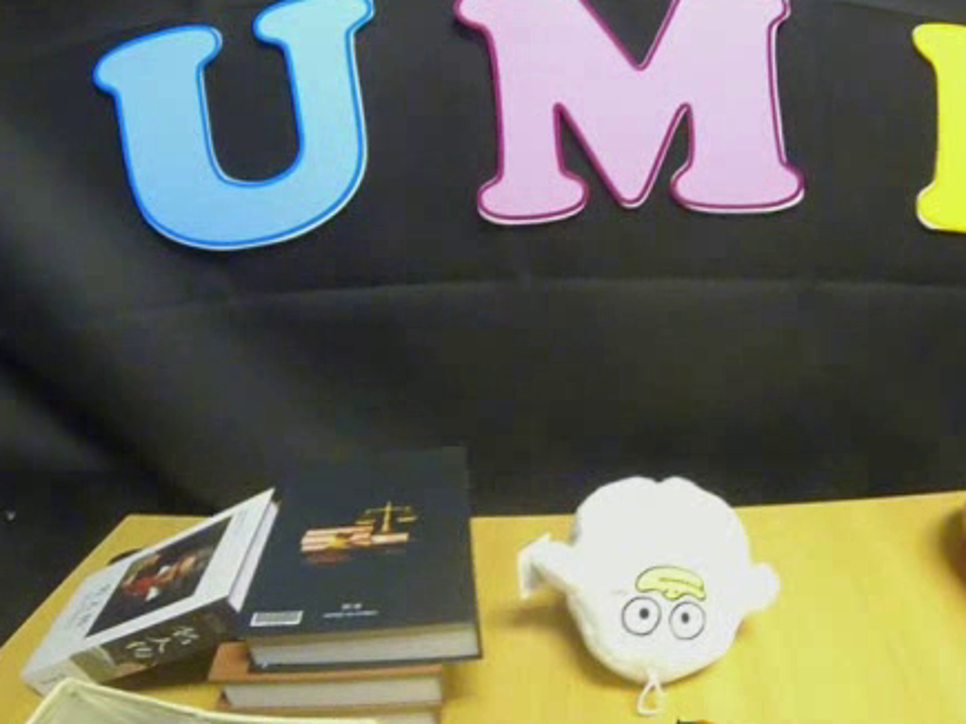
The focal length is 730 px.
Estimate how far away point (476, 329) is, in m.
0.794
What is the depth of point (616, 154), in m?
0.703
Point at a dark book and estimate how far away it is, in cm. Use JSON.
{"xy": [363, 580], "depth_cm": 49.1}
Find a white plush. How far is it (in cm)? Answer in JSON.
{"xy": [660, 576], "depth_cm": 50.5}
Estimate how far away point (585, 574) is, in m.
0.528
